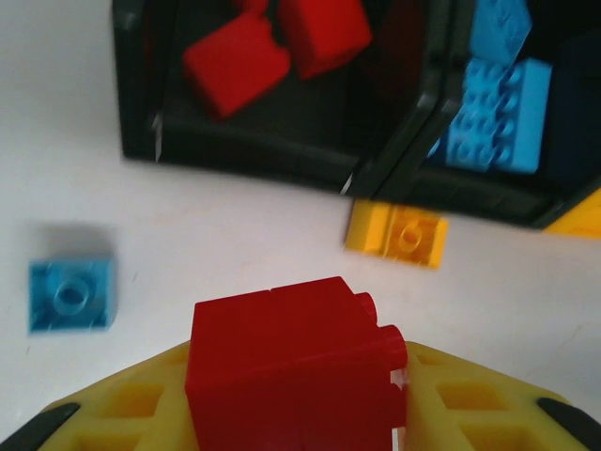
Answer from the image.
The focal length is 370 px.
farther from viewpoint the yellow brick at (x=396, y=233) vs the red brick at (x=292, y=362): The yellow brick.
the spot at (x=427, y=300) depth: 24 centimetres.
distance from camera to the spot at (x=41, y=80): 18 centimetres.
nearer item, the spot at (x=443, y=253) vs the blurry blue brick at (x=72, y=295): The blurry blue brick at (x=72, y=295).
straight-line distance the blurry blue brick at (x=72, y=295) to the red brick at (x=292, y=362): 14 centimetres.
the spot at (x=433, y=15) z-depth: 15 centimetres.
the spot at (x=539, y=33) camera distance: 24 centimetres.
